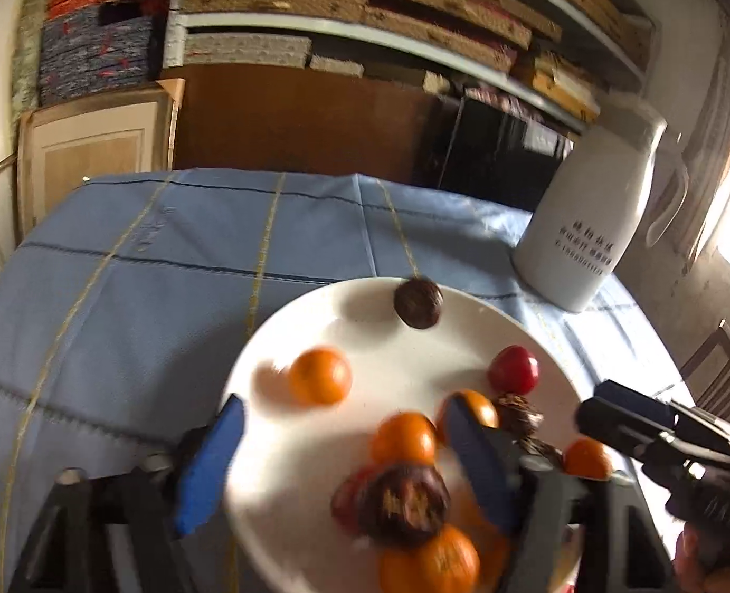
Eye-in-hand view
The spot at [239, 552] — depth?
Looks like 11.6 centimetres.
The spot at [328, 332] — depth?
Roughly 22.1 centimetres.
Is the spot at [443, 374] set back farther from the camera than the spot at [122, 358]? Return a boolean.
true
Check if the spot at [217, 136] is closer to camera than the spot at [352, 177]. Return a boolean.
false
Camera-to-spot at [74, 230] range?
The depth is 24.7 centimetres.
